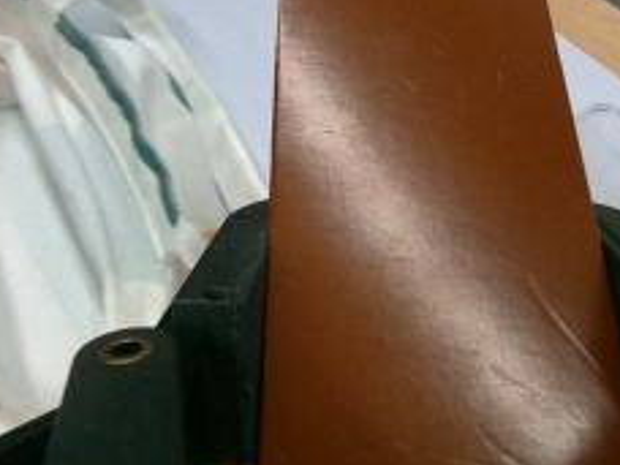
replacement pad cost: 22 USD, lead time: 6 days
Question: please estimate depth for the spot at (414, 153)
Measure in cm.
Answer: 9 cm

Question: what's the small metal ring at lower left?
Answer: It's a brass-coloured eyelet set in a dark tab.

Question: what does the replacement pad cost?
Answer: The replacement pad costs 22 USD.

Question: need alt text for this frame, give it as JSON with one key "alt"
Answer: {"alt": "Close-up of a glossy brown panel in front of dark parts, with white fabric bearing a green stripe on the left"}

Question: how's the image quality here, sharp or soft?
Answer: It's fairly soft and low-res, with little fine detail.

